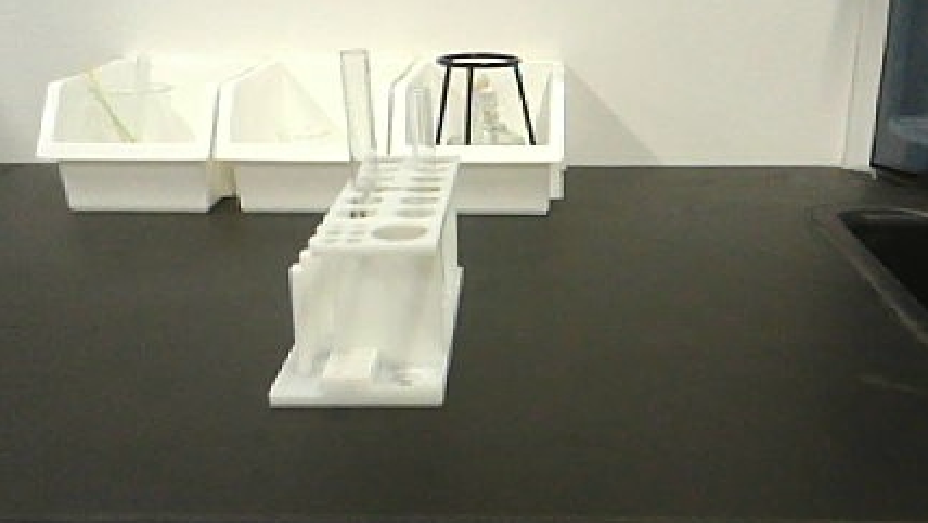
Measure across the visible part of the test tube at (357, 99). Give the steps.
True size ≈ 8.8 cm
Edge pixels: (353, 48), (364, 182)
Size in the image = sqrt((364 - 353)^2 + (182 - 48)^2) = 134 px
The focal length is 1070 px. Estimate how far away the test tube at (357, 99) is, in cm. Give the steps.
Depth = focal length * true size / size in the image = 1070 * 8.8 / 134 = 70.3 cm
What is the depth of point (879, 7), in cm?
110.6
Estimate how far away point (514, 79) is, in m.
1.05
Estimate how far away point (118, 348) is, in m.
0.69
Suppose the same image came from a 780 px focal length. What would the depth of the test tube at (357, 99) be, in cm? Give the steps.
Depth = focal length * true size / size in the image = 780 * 8.8 / 134 = 51.2 cm
